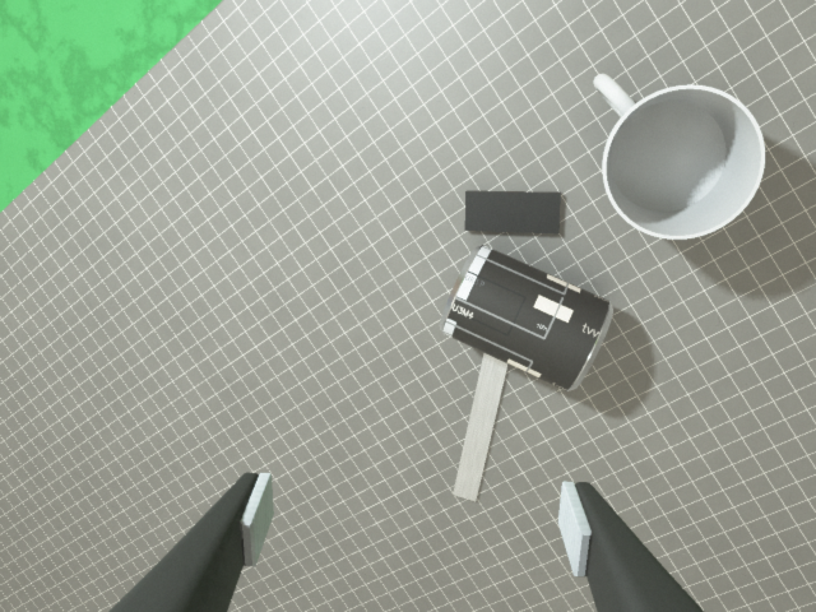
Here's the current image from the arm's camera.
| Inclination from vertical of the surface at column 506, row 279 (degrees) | 42 |
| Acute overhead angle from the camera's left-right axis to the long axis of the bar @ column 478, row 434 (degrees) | 80 |
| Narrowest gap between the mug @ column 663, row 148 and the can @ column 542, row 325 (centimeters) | 6.2 |
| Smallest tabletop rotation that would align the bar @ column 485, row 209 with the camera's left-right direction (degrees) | 0 |
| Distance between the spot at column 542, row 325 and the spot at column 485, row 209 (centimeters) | 10.9 |
